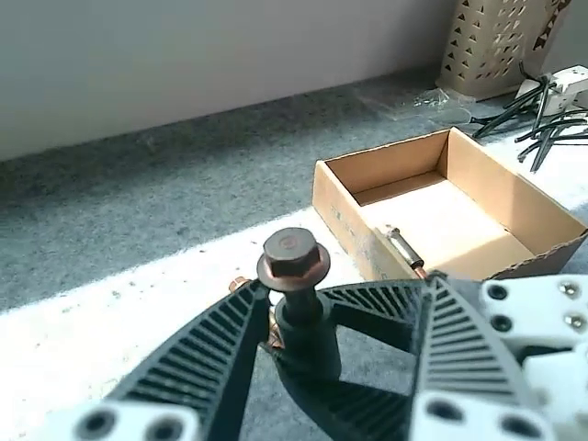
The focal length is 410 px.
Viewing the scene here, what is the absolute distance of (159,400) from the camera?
8.2cm

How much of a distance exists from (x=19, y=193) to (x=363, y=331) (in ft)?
1.215

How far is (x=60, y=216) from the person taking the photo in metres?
0.362

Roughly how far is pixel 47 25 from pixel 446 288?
0.405m

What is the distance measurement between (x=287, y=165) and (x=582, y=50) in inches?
23.38

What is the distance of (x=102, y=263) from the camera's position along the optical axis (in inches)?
12.80

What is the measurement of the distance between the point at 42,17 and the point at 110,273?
0.762 feet

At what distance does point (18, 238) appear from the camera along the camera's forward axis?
1.121 ft

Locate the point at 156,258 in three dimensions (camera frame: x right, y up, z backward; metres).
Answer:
(-0.109, -0.030, -0.330)

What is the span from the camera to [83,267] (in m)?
0.322

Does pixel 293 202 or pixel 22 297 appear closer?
pixel 22 297

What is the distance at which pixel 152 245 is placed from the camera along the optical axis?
34.1 centimetres

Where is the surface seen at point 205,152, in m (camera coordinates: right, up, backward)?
(-0.094, 0.072, -0.439)

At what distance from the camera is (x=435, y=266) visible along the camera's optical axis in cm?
33.4

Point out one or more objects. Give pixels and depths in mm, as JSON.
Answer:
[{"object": "dark cylindrical sleeve", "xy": [303, 333], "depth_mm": 123}, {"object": "brown hex-headed bolt", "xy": [292, 258], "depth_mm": 106}]

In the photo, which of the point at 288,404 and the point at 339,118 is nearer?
the point at 288,404

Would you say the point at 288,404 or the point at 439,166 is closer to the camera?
the point at 288,404

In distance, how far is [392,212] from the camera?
1.243ft
